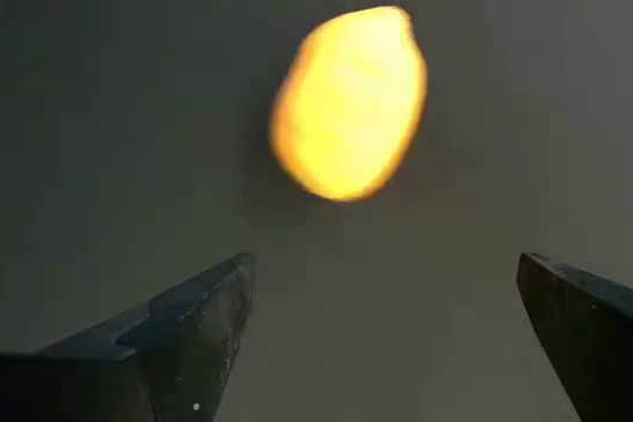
Is the lemon at (x=351, y=99) still farther away than 0.08 metres along the line the tool tip is pointing? True or false? false
From the wrist camera view, is the lemon at (x=351, y=99) on the gripper's left side? True or false? true
